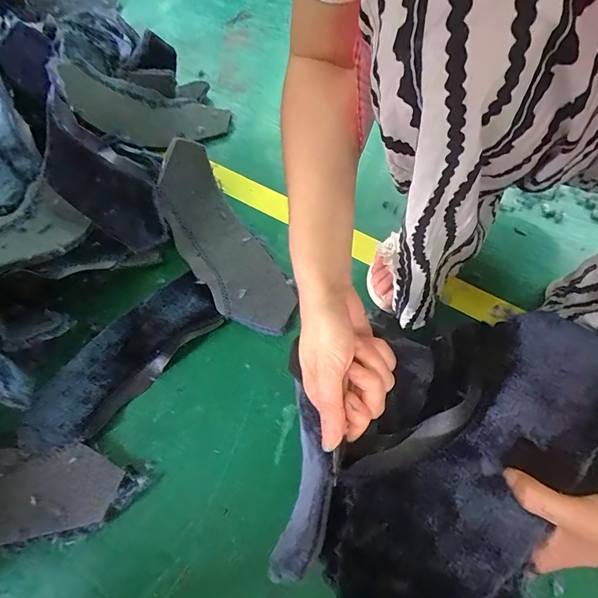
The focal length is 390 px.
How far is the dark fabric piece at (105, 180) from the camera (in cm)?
52.7
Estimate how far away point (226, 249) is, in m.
0.50
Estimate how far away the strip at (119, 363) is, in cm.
49.5
